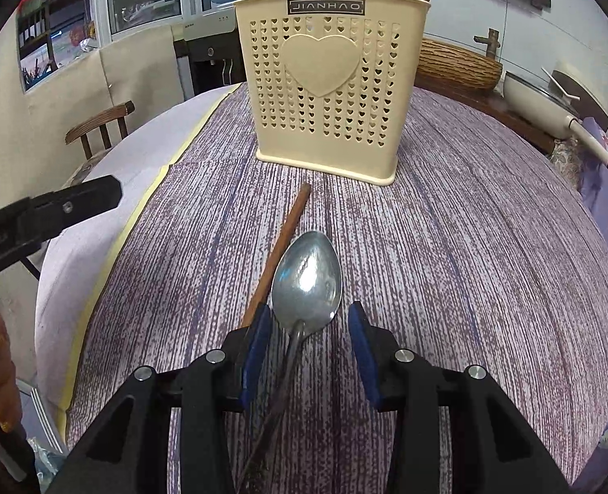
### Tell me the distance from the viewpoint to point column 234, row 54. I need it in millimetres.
607 mm.

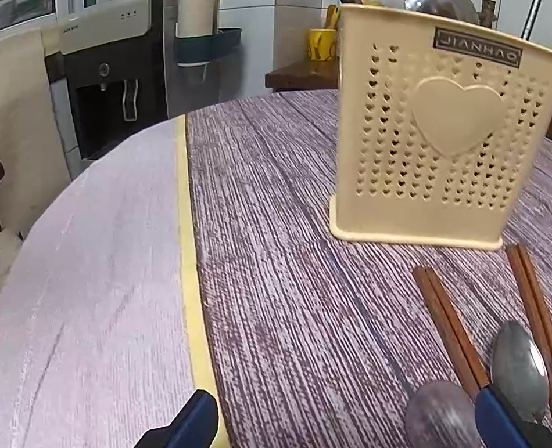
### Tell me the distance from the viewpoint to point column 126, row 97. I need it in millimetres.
766 mm.

